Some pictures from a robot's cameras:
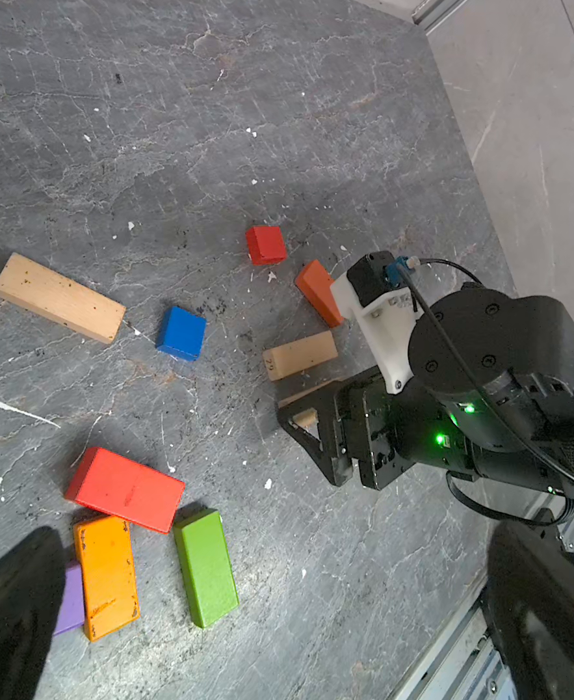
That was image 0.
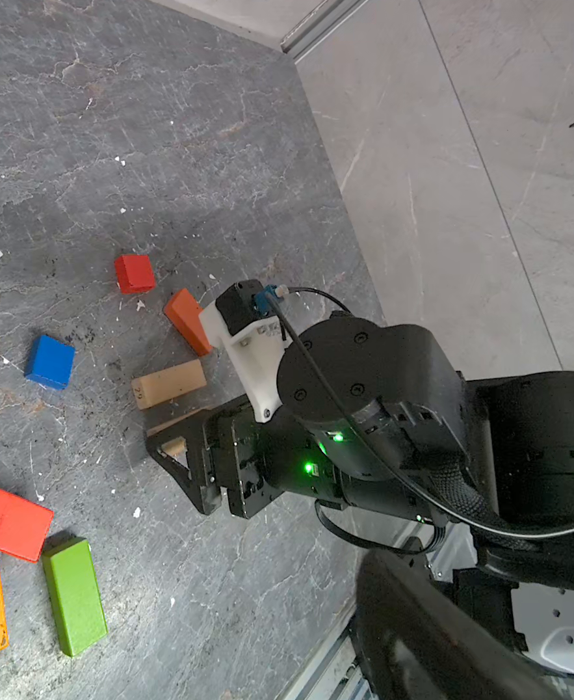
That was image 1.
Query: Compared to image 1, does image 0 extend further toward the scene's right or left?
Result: Left.
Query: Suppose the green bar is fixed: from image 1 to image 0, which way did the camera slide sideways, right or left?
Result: Left.
